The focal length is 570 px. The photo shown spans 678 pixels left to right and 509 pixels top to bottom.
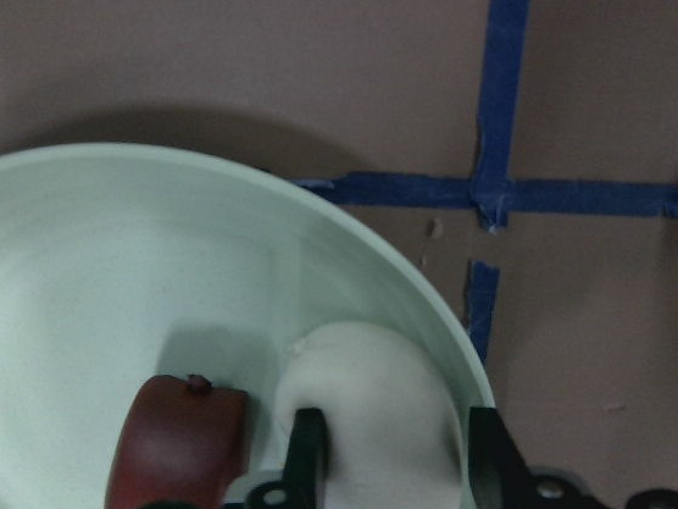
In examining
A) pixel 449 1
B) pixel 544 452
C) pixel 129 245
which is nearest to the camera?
pixel 449 1

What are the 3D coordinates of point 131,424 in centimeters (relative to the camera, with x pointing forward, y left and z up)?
(15.7, 5.7, -4.6)

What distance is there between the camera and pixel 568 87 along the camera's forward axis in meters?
0.146

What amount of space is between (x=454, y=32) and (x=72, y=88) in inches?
3.99

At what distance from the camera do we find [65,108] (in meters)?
0.153

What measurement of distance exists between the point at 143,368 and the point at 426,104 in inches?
4.62

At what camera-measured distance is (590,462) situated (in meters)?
0.195

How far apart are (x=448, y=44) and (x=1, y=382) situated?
169 mm

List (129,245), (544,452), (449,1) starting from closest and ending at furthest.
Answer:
1. (449,1)
2. (129,245)
3. (544,452)

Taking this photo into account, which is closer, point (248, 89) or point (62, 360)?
point (248, 89)

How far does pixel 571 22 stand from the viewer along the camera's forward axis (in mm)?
140

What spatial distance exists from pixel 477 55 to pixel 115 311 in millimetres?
127

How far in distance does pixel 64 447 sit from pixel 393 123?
0.152 metres

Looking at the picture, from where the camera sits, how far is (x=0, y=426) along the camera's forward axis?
0.189 meters

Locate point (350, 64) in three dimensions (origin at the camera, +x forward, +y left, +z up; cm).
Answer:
(14.6, -0.3, 5.0)

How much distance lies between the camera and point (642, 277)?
0.167 meters

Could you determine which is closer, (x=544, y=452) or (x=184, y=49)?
(x=184, y=49)

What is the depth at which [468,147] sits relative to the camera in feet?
0.504

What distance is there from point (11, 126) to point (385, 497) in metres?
0.141

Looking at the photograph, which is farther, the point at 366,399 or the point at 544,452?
the point at 544,452

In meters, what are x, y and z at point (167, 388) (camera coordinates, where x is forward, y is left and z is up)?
(0.164, 0.049, -0.038)

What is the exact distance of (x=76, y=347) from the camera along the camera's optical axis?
0.178 meters

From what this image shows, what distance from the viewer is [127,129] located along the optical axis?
0.155 m
